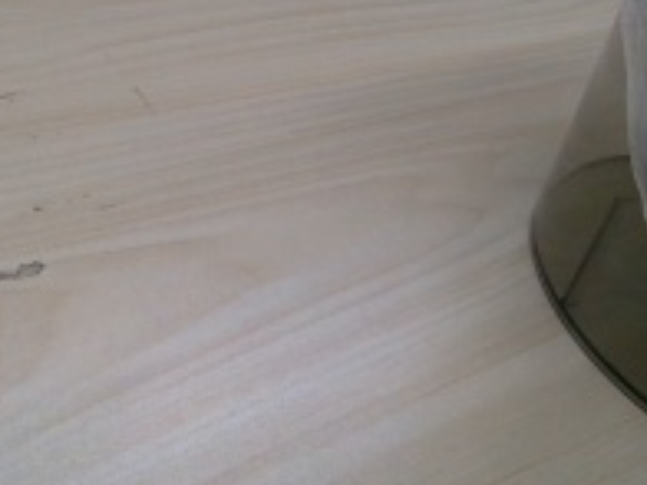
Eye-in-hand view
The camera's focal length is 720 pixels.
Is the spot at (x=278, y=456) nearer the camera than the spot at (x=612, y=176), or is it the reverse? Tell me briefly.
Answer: Going with the spot at (x=278, y=456).
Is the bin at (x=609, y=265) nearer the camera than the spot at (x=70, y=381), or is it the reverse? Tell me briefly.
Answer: Going with the spot at (x=70, y=381).
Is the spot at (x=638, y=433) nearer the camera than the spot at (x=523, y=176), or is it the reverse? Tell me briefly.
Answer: Going with the spot at (x=638, y=433).
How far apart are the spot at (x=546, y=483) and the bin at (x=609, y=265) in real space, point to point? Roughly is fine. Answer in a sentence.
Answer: I get 6 centimetres.
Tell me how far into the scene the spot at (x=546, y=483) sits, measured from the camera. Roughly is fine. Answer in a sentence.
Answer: I'd estimate 17 centimetres.
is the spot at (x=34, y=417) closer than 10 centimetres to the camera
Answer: Nope.
